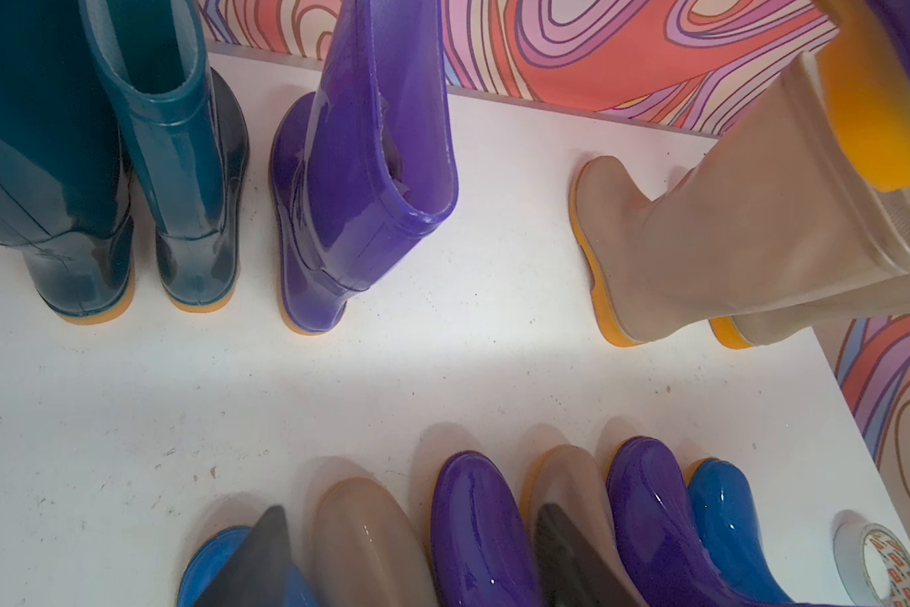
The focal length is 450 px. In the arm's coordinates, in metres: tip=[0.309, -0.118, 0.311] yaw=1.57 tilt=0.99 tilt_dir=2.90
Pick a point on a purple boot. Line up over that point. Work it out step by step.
Purple boot: pixel (670, 566)
Going straight down, the gripper lands at: (276, 529)
Error right in the picture: about 0.312 m
Error up in the picture: about -0.026 m
Picture right, in the arm's axes = (cos(yaw), sin(yaw)) = (cos(1.57), sin(1.57)) = (0.001, 1.000)
Picture up, in the arm's axes = (-sin(yaw), cos(yaw)) = (-1.000, 0.001)
Move = error right * picture right + error up * picture up = 0.312 * (0.001, 1.000) + (-0.026) * (-1.000, 0.001) = (0.026, 0.312) m
Goal = tip + move = (0.309, -0.118) + (0.026, 0.312) = (0.335, 0.194) m
Length of the move = sqrt(0.026^2 + 0.312^2) = 0.313 m
Lined up before the move (within 0.02 m)? 0.313 >= 0.02, so no
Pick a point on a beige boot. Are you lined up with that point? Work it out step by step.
Beige boot: pixel (772, 230)
Going straight down, the gripper lands at: (276, 529)
Error right in the picture: about 0.327 m
Error up in the picture: about 0.192 m
Picture right, in the arm's axes = (cos(yaw), sin(yaw)) = (cos(1.57), sin(1.57)) = (0.001, 1.000)
Picture up, in the arm's axes = (-sin(yaw), cos(yaw)) = (-1.000, 0.001)
Move = error right * picture right + error up * picture up = 0.327 * (0.001, 1.000) + 0.192 * (-1.000, 0.001) = (-0.192, 0.327) m
Goal = tip + move = (0.309, -0.118) + (-0.192, 0.327) = (0.117, 0.209) m
Length of the move = sqrt((-0.192)^2 + 0.327^2) = 0.379 m
Lined up (within 0.02 m)? 0.379 >= 0.02, so no
